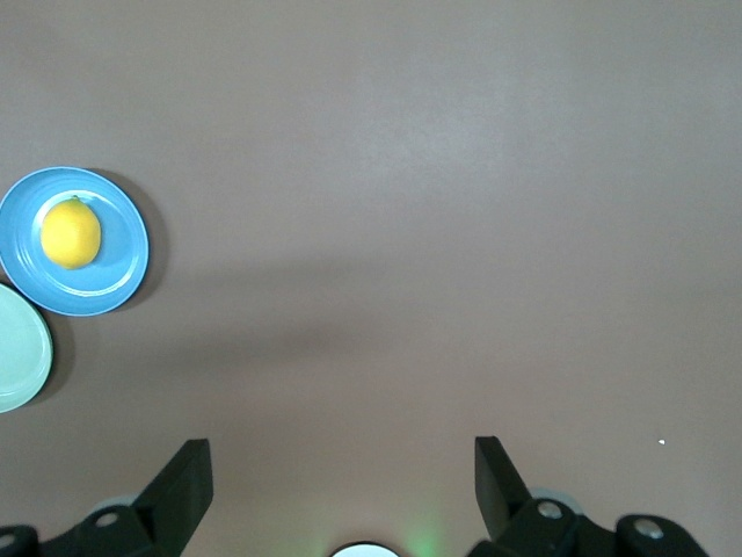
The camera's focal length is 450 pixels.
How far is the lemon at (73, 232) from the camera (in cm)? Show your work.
Actual size: about 7.7 cm
Edge pixels: (48, 257), (94, 212)
Size in the image = sqrt((94 - 48)^2 + (257 - 212)^2) = 64 px
Depth = focal length * actual size / size in the image = 450 * 7.7 / 64 = 54.1 cm
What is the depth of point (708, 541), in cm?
71.3
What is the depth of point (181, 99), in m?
0.578
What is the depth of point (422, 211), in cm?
60.9
